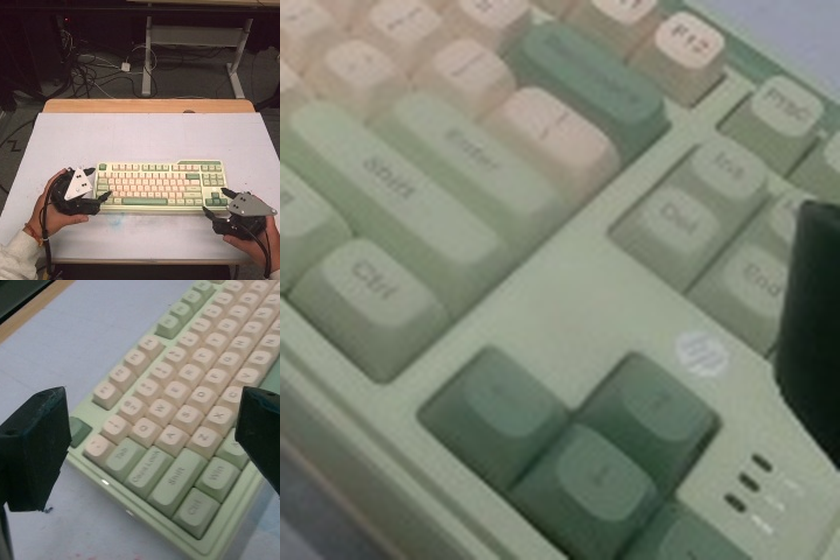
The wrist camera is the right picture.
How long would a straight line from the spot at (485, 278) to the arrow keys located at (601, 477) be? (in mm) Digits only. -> 42
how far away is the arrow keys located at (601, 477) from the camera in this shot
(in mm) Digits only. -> 137
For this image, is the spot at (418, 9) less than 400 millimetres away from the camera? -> Yes.
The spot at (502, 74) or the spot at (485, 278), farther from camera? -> spot at (502, 74)
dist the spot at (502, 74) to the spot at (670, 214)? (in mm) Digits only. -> 47
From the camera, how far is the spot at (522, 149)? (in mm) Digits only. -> 177
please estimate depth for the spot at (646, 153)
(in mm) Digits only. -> 191
